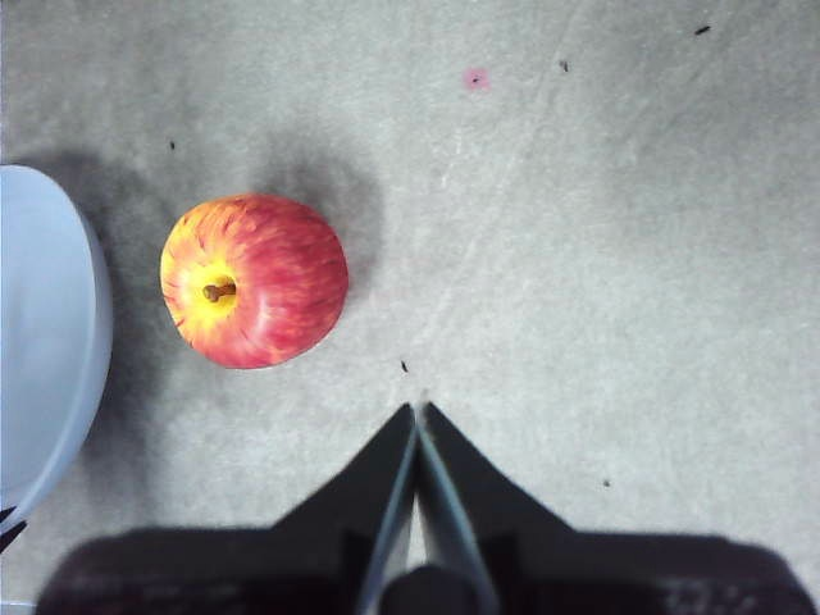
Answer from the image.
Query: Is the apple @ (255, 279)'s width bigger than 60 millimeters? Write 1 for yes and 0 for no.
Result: 1
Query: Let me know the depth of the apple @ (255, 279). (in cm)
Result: 22.3 centimeters
